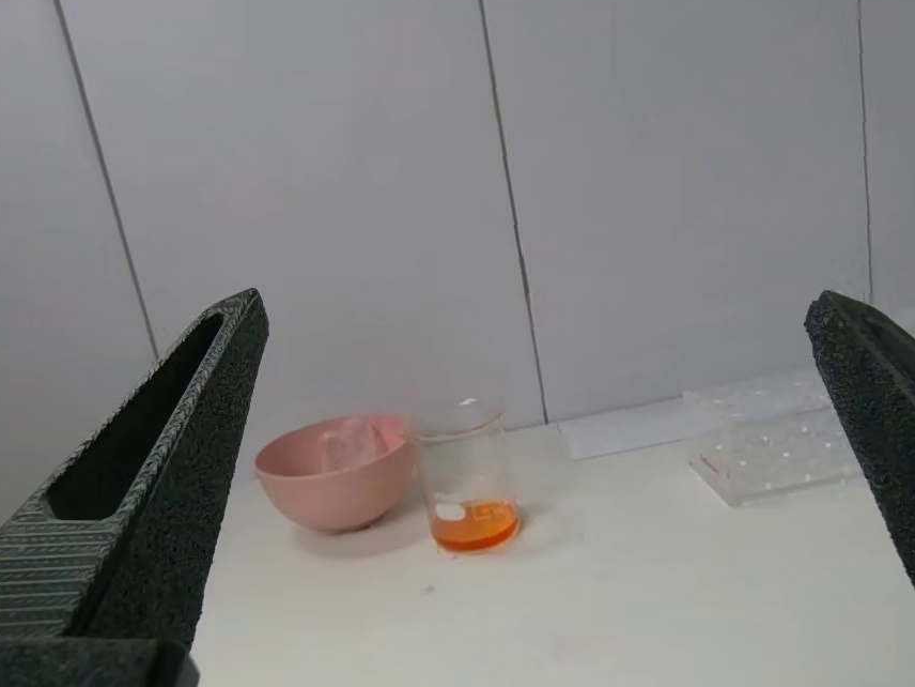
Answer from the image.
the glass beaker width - 66mm
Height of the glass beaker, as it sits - 96mm
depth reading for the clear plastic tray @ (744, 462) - 545mm
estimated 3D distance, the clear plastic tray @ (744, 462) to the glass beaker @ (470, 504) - 219mm
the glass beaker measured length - 123mm
